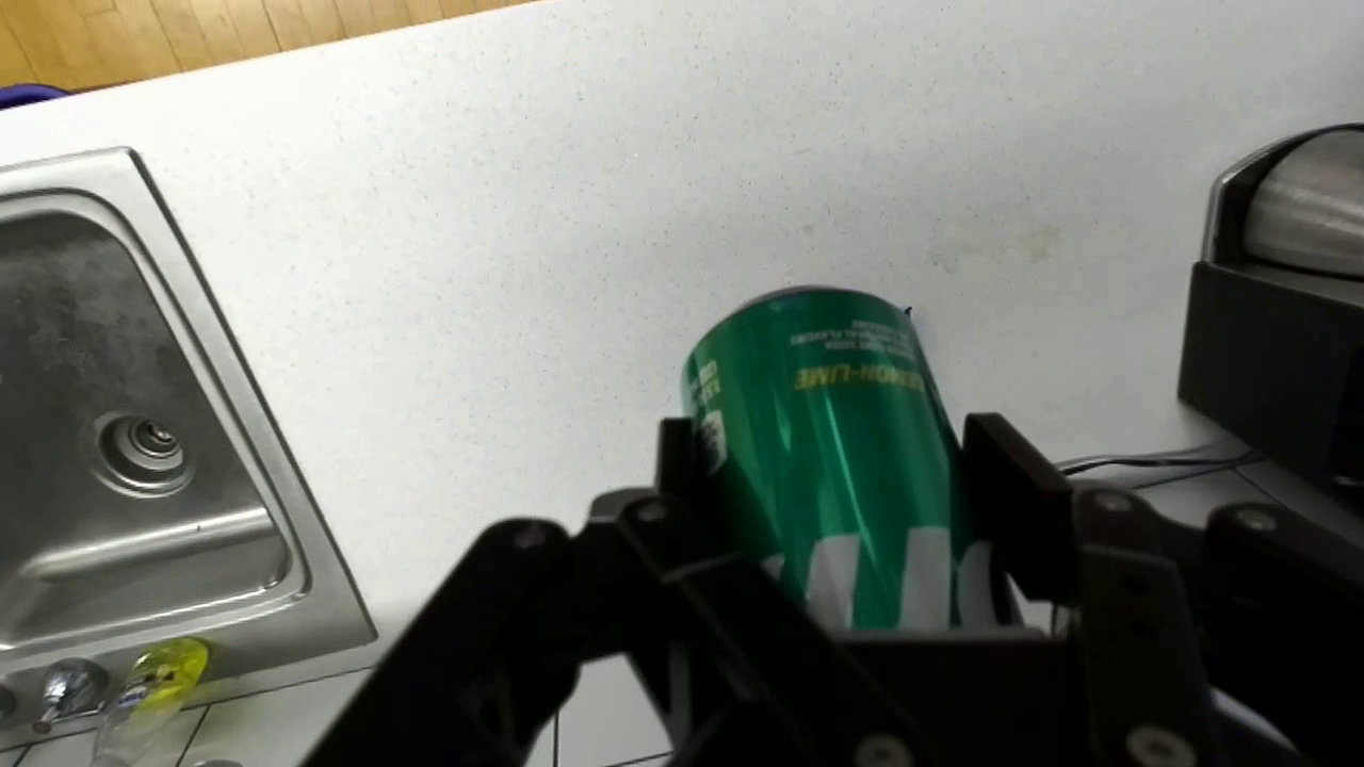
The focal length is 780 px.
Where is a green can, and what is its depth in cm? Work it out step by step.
Position in the image: (826, 438)
Edges: (719, 510), (954, 437)
Size in the image = √((954 - 719)² + (510 - 437)²) = 246 px
Actual size ≈ 4.8 cm
Distance = focal length · actual size / size in the image = 780 · 4.8 / 246 = 15.2 cm
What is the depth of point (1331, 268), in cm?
70.6
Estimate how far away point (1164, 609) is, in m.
0.088
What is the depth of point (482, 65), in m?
0.632
